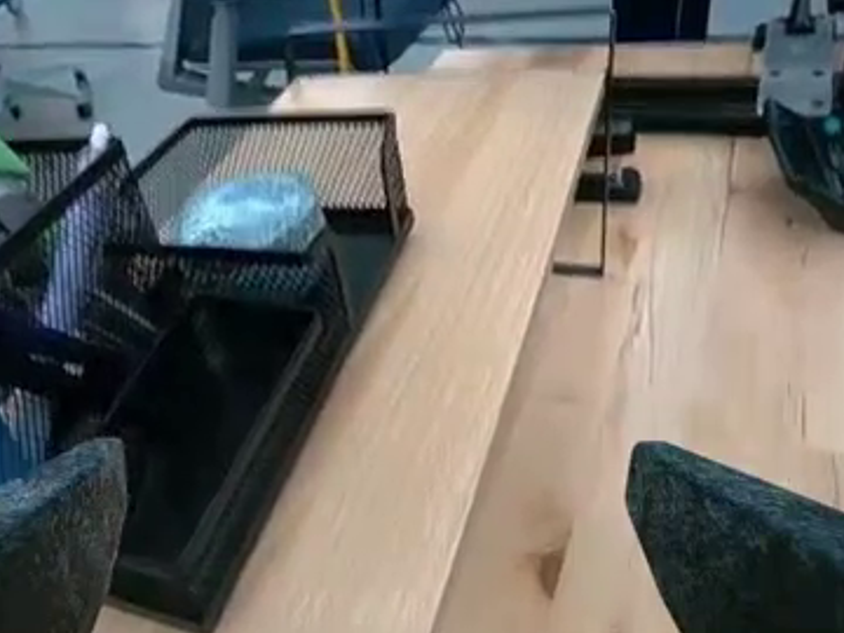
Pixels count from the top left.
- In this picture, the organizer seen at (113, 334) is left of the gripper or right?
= left
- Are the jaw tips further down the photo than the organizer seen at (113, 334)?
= Yes.
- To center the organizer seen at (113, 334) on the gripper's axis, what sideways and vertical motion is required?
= Left 3.1 inches; down 1.1 inches.
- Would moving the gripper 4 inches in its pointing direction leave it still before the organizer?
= Yes.
